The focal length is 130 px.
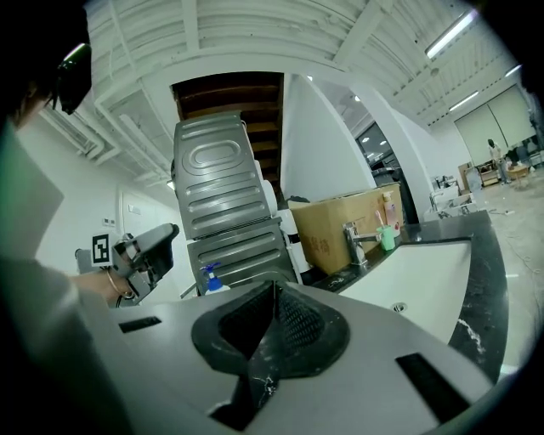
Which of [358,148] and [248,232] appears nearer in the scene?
[248,232]

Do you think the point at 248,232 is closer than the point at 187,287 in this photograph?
Yes

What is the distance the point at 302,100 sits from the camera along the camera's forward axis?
1.178m

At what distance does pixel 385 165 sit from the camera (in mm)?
3986

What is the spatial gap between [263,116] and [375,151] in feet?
17.589

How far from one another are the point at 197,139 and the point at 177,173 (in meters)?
0.258

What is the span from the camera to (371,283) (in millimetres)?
317

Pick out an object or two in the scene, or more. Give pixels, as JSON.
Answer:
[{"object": "white sink", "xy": [425, 273]}]

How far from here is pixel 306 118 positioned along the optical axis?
4.082 feet

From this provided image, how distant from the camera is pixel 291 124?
5.045 ft

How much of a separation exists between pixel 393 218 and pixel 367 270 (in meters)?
0.355

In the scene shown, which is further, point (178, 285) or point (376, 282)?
point (178, 285)

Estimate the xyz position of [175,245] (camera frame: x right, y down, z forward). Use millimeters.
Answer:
(-2436, 694, 2644)

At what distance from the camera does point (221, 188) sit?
2.158 ft

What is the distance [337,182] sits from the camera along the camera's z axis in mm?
1160

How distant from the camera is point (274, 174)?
7.251ft

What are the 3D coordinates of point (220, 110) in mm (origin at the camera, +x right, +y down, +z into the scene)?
(-652, -1296, 1201)

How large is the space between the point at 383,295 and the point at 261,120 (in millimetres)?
2051
